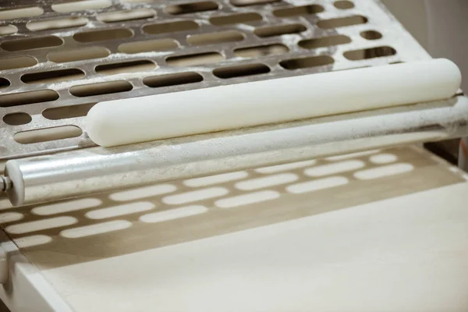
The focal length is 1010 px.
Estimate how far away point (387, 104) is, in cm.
142.5
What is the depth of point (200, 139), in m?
1.33
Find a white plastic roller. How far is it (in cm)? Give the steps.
Location: (271, 102)
Endpoints: (86, 127), (458, 77)
Size in pixels = sqrt((458 - 86)**2 + (127 - 77)**2) = 375 px
Real size ~ 50.0 cm
Depth = focal length * real size / size in pixels = 1010 * 50.0 / 375 = 134.7 cm
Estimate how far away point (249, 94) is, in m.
1.34
